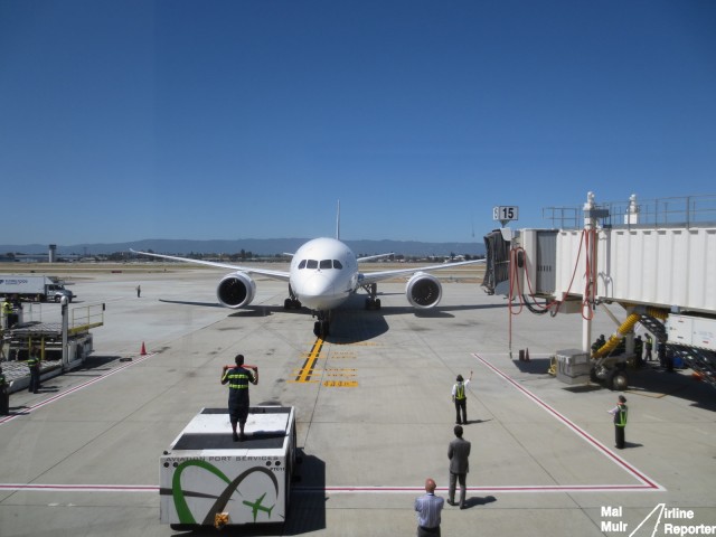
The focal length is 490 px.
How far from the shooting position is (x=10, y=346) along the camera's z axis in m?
17.5

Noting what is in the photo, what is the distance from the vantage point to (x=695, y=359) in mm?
13211

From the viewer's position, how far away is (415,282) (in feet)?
99.0

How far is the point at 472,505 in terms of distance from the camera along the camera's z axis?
804cm

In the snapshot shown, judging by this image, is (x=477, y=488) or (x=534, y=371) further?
(x=534, y=371)

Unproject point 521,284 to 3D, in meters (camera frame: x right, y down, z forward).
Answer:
(5.87, 0.58, 17.44)

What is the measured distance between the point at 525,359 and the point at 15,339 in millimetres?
18790

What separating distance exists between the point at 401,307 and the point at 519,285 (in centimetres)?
1906

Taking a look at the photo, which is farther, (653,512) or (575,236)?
(575,236)

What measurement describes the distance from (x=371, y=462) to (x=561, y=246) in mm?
10922

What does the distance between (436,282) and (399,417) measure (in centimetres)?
1806

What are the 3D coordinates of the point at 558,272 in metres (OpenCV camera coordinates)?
(6.95, 0.14, 16.86)

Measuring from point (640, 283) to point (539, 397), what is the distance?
4.29 meters

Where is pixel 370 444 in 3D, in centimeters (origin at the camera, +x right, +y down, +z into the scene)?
(28, 380, 1049)

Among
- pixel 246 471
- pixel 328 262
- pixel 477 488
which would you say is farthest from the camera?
pixel 328 262

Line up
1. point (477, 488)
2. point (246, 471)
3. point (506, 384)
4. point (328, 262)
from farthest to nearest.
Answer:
point (328, 262), point (506, 384), point (477, 488), point (246, 471)

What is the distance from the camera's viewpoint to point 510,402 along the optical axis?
1366 cm

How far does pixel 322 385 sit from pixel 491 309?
75.6ft

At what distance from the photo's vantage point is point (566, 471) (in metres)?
9.27

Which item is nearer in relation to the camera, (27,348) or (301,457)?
(301,457)

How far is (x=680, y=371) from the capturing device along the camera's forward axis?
17.5 m

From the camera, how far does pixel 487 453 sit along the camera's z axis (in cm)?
1009

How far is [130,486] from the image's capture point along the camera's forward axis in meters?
8.61
